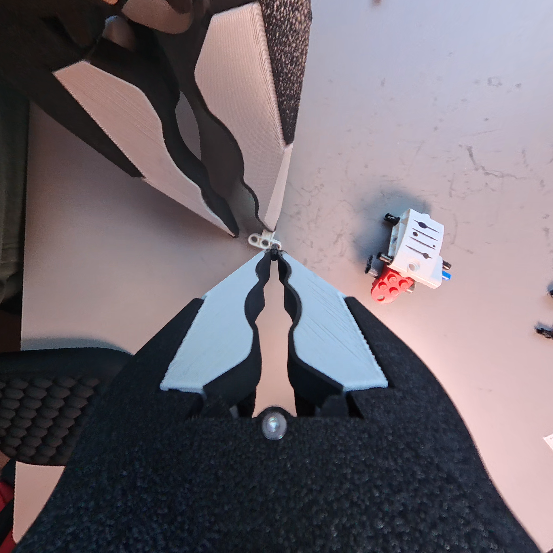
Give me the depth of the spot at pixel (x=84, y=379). Around 19.1 cm
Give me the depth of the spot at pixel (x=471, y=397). Around 19.6 cm
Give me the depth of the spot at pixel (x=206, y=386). Around 6.4 cm
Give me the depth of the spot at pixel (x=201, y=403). Around 6.1 cm
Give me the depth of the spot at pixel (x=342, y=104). Around 13.6 cm
